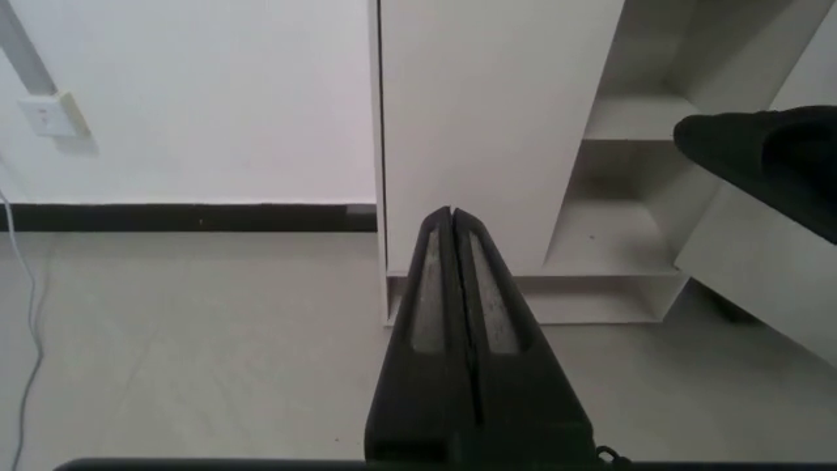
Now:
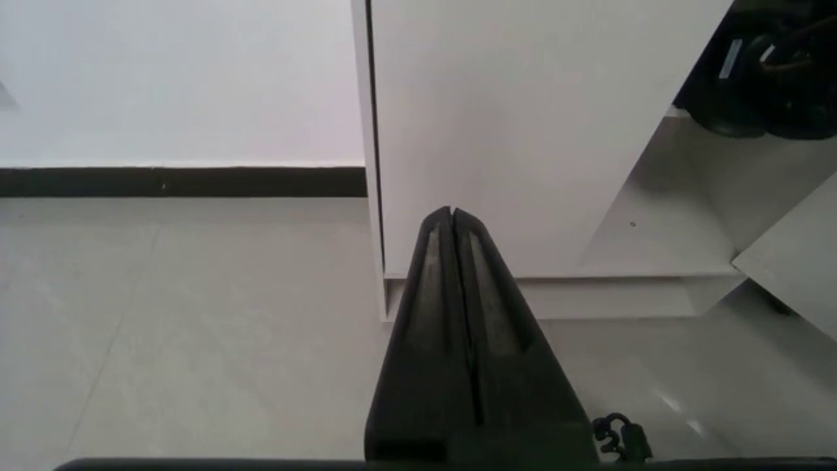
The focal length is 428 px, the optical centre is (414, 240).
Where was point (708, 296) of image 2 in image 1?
[662, 301]
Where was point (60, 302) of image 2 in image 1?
[109, 313]
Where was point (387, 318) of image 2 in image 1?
[388, 321]
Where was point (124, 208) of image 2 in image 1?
[166, 240]
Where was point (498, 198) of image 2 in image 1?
[474, 198]
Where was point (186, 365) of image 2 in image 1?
[215, 362]
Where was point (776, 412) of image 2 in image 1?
[732, 399]
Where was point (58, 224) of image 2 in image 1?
[110, 252]
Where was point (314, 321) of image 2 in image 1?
[326, 326]
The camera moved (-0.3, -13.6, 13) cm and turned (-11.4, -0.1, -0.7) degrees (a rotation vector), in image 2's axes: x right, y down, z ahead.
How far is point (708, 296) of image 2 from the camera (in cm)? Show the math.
Match in image 1: (662, 301)
Lens distortion: small
Corrected for the turn = (662, 301) rotated by (11.4, 0.1, 0.7) degrees = (661, 218)
Shift in y = 218 − 296 = -78 px
Pixels from centre = 218 − 240 = -22 px
Depth = (focal length × move down − pixels from centre × move ahead) ÷ shift = (428 × (-13.6) − (-22) × 13) ÷ (-78) = (-5820.8 − (-286)) ÷ (-78) = -5534.8 ÷ (-78) = 71.0 cm
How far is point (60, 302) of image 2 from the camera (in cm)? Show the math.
Match in image 1: (109, 313)
Lens distortion: small
Corrected for the turn = (109, 313) rotated by (11.4, 0.1, 0.7) degrees = (114, 223)
Shift in y = 223 − 302 = -79 px
Pixels from centre = 223 − 240 = -17 px
Depth = (focal length × move down − pixels from centre × move ahead) ÷ shift = (428 × (-13.6) − (-17) × 13) ÷ (-79) = (-5820.8 − (-221)) ÷ (-79) = -5599.8 ÷ (-79) = 70.9 cm
